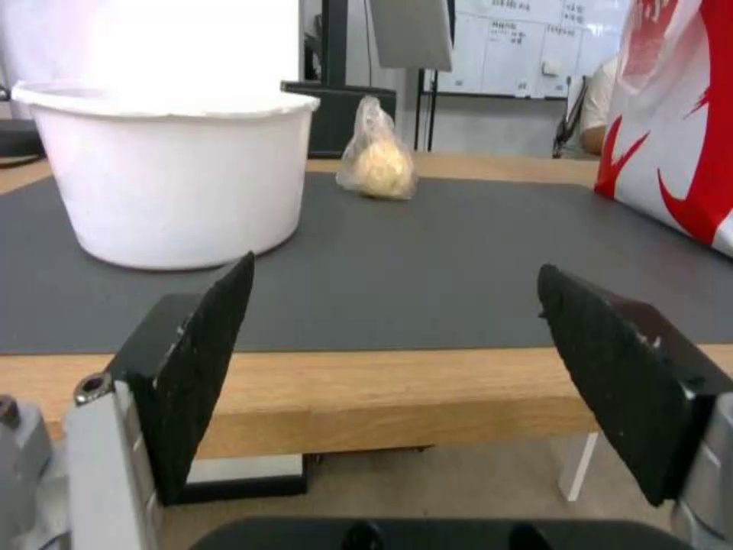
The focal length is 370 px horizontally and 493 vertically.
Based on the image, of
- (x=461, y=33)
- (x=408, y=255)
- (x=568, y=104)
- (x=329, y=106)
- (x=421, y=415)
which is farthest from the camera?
(x=461, y=33)

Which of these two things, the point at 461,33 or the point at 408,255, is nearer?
the point at 408,255

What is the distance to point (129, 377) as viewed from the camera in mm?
74

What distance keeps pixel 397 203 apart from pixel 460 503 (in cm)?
87.9

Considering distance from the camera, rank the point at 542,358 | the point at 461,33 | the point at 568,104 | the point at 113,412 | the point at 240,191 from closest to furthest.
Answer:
the point at 113,412 < the point at 542,358 < the point at 240,191 < the point at 568,104 < the point at 461,33

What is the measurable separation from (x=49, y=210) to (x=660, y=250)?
1.987 ft

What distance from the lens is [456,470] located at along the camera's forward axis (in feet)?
3.83

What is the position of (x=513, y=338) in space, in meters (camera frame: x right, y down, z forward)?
(0.094, 0.029, 0.234)

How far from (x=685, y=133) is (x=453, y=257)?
30.6 cm

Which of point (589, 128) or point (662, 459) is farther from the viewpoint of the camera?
point (589, 128)

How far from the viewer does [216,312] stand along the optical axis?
100 millimetres

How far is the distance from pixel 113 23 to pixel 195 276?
0.67 metres

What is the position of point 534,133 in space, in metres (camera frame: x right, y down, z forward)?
(1.583, -1.009, 3.452)

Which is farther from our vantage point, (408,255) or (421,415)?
(408,255)

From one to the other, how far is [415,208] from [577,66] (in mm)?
3513

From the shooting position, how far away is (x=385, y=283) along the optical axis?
281mm

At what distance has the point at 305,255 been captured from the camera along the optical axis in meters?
0.31

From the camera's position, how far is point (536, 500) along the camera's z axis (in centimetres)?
110.7

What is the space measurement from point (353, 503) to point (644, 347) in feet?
3.56

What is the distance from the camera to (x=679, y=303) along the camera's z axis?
0.29m

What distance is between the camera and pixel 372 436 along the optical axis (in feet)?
0.62

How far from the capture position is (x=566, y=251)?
35.9 centimetres

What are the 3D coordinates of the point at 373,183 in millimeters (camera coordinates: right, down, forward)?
(10, -84, 445)
